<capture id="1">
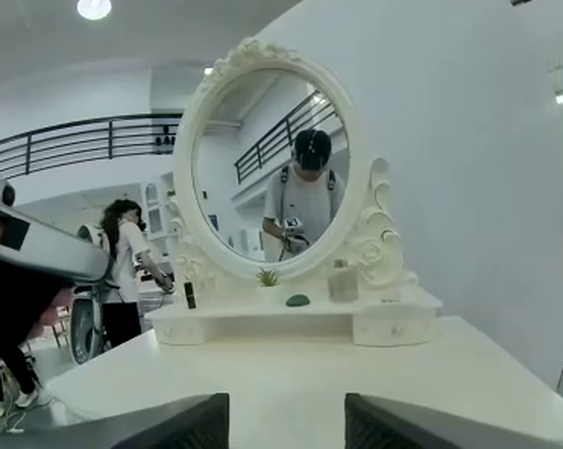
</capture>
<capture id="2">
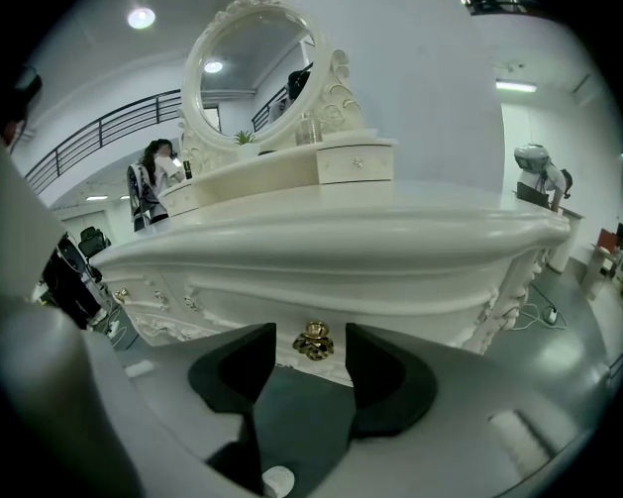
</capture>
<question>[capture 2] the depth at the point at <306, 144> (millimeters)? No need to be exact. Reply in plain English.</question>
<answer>The distance from the camera to the point at <306, 144> is 322 mm.</answer>
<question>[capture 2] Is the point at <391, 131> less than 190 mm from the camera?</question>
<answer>Nope.</answer>
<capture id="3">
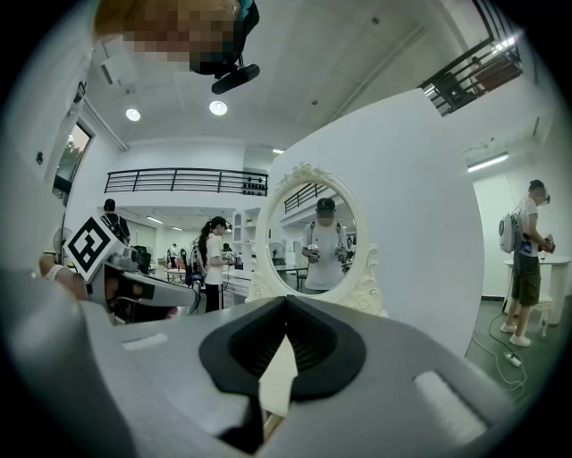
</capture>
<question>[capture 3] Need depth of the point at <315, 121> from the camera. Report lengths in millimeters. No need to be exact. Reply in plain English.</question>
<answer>Relative to the camera, the point at <315, 121> sits at a depth of 4220 mm.</answer>
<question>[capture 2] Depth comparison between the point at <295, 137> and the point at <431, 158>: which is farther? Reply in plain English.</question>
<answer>From the camera's viewpoint, the farther of the point at <295, 137> and the point at <431, 158> is the point at <431, 158>.</answer>
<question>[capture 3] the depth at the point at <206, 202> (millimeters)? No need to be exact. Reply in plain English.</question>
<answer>The point at <206, 202> lies at roughly 3789 mm from the camera.</answer>
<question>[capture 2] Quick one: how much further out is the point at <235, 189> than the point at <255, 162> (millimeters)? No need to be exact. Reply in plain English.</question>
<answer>The front-to-back separation from the point at <255, 162> back to the point at <235, 189> is 82 mm.</answer>
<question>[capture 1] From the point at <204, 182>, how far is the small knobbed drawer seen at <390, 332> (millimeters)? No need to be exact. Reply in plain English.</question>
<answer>The direct distance between the point at <204, 182> and the small knobbed drawer seen at <390, 332> works out to 644 mm.</answer>
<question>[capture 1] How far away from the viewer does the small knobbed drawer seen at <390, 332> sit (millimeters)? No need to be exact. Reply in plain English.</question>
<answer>The small knobbed drawer seen at <390, 332> is at a depth of 396 mm.</answer>
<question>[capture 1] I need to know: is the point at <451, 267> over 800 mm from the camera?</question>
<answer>Nope.</answer>
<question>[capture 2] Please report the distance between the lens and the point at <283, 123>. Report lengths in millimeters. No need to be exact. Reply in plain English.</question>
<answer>In camera coordinates, the point at <283, 123> has a depth of 352 mm.</answer>
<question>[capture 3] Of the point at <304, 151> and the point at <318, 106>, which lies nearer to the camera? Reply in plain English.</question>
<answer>From the camera's viewpoint, the closer of the point at <304, 151> and the point at <318, 106> is the point at <304, 151>.</answer>
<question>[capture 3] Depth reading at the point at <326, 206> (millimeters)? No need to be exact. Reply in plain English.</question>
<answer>The estimated depth of the point at <326, 206> from the camera is 627 mm.</answer>
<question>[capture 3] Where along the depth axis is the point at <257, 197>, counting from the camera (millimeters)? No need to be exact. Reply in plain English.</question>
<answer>Relative to the camera, the point at <257, 197> sits at a depth of 4098 mm.</answer>
